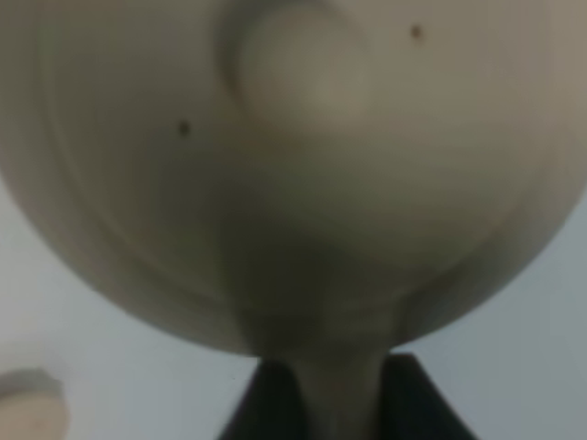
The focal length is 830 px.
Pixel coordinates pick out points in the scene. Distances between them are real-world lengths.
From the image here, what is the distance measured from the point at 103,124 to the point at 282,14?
0.039 metres

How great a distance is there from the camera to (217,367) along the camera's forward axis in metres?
0.474

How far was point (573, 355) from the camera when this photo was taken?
0.465 m

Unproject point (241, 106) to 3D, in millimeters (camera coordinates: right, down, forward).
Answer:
(-10, -21, 155)

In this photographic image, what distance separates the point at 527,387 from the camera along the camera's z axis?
478 mm

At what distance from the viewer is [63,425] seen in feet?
1.128

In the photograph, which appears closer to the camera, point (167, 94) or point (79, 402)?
point (167, 94)

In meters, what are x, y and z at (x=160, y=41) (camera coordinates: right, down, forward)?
(-0.025, -0.033, 0.152)

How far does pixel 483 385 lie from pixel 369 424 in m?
0.389

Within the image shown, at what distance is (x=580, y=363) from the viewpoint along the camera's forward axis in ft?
1.532

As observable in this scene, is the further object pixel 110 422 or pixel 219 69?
pixel 110 422

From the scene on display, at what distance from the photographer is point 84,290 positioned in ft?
1.026

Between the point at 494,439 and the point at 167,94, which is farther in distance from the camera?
the point at 494,439

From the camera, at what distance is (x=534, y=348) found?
46.4 cm

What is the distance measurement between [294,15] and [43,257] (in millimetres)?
160

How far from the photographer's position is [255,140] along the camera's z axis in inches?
6.17

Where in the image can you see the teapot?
(301,99)

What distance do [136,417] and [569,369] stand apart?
0.238 meters
